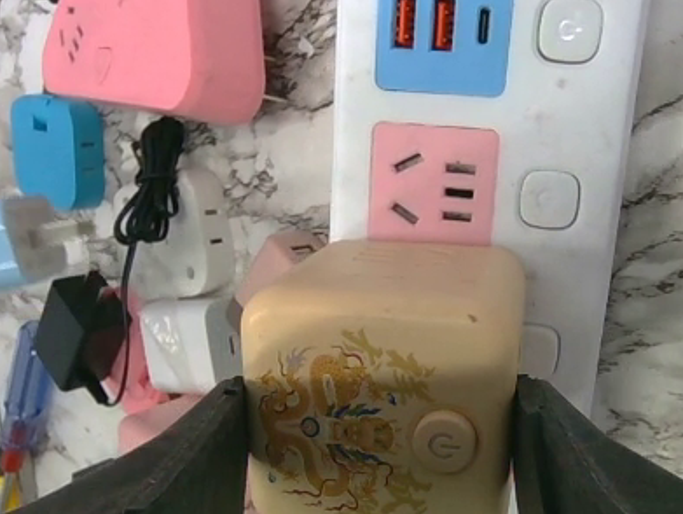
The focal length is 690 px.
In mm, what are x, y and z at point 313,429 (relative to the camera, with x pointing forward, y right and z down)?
(140, -6, 35)

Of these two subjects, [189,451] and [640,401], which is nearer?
[189,451]

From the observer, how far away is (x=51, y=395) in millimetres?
461

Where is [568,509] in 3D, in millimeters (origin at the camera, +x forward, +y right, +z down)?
(89, 31, 35)

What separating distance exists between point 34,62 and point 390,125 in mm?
304

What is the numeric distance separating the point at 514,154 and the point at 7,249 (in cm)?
14.7

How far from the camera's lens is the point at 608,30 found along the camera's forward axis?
161mm

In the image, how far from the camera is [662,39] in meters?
0.183

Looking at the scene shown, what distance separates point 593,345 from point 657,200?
48 mm

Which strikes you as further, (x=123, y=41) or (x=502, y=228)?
(x=123, y=41)

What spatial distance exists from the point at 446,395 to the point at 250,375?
1.59 inches

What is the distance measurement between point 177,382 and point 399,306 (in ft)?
0.661

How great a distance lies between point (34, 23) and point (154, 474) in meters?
0.373

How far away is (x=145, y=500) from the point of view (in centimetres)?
8.6

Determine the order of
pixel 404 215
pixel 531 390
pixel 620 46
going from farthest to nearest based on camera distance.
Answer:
pixel 404 215, pixel 620 46, pixel 531 390

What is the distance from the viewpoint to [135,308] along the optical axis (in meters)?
0.343

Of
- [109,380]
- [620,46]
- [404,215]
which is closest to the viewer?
[620,46]

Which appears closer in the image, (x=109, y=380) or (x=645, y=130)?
(x=645, y=130)

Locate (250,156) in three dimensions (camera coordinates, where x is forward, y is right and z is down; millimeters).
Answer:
(301, -38, -42)

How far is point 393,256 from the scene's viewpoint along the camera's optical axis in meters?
0.164

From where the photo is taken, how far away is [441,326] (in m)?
0.128

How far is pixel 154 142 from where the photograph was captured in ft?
1.016

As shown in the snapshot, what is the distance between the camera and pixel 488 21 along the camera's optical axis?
0.167 meters
